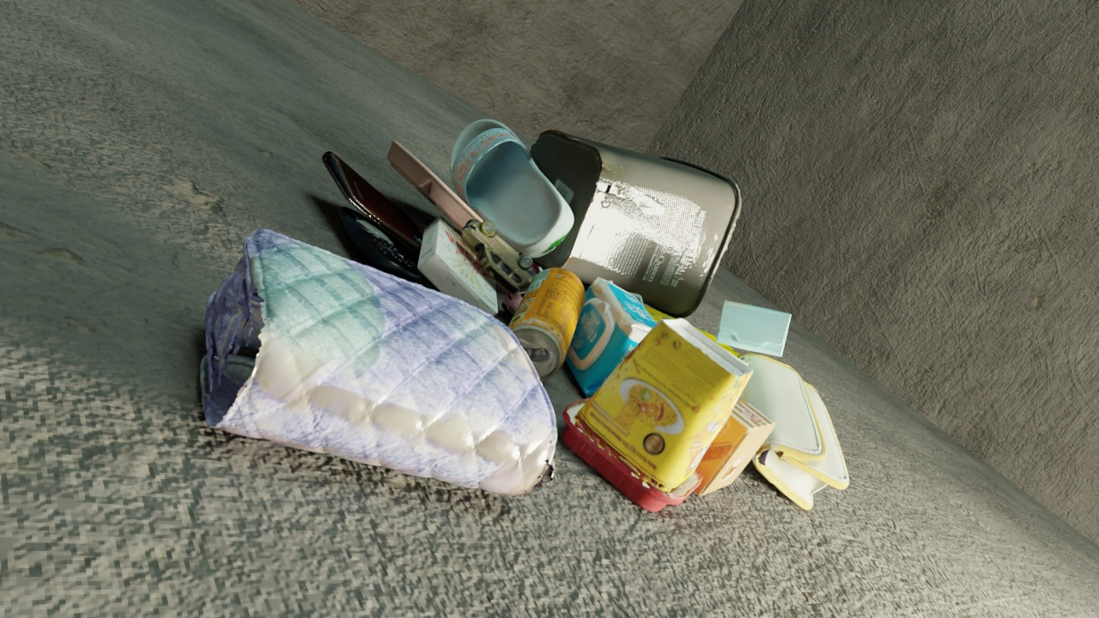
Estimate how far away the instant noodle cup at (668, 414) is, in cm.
63.3
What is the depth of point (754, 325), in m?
0.919
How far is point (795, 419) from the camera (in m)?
0.831
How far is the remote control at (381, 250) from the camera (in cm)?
73.1
